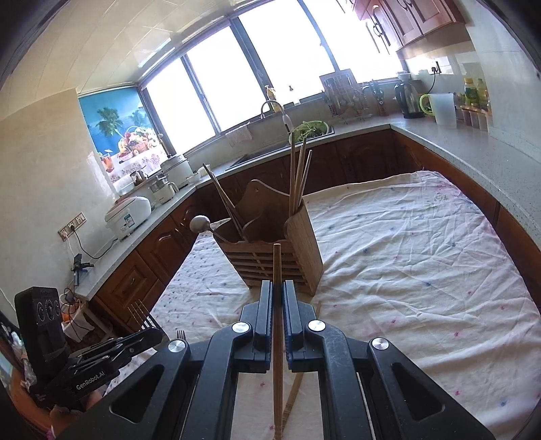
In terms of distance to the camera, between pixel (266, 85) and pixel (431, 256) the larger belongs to pixel (266, 85).
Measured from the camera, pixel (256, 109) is 1.76 m away.
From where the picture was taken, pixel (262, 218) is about 0.33 m away.
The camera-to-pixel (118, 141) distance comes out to 1.46 m.
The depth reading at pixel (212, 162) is 1.97 m.
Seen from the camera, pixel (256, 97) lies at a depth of 1.69 m.
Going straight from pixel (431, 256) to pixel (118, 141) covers 2.35 m.
